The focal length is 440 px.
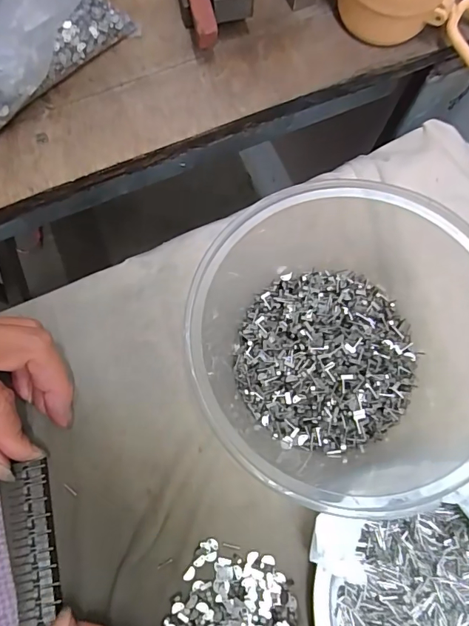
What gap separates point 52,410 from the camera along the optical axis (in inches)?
8.92

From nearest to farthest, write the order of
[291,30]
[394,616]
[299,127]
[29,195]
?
[394,616] → [29,195] → [291,30] → [299,127]

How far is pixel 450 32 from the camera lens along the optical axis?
0.26 m

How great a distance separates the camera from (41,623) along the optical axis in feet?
0.68

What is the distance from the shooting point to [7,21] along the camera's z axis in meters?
0.25

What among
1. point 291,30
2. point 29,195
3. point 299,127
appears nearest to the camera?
point 29,195

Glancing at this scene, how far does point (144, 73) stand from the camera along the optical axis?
0.27 metres

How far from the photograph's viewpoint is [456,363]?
0.728 feet

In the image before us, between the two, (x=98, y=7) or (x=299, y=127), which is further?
(x=299, y=127)

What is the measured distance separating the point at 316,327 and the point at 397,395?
5.7 centimetres

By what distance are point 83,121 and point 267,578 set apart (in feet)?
0.90

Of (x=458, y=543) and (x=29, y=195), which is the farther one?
(x=29, y=195)

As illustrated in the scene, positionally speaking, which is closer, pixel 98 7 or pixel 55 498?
pixel 55 498

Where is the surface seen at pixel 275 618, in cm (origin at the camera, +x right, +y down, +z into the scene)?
(2.0, 14.8, 21.6)

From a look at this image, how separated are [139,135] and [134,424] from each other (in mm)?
169

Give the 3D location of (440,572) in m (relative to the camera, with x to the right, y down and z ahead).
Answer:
(0.103, 0.129, 0.225)

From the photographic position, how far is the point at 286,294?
0.821 feet

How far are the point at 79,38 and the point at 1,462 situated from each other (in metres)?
0.24

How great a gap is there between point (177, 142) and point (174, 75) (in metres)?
0.05

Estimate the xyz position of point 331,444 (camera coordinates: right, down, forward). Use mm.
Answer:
(52, 71, 240)

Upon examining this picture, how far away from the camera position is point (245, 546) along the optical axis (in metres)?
0.23

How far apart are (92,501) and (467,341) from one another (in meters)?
0.21

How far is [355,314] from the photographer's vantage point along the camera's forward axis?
0.811 ft
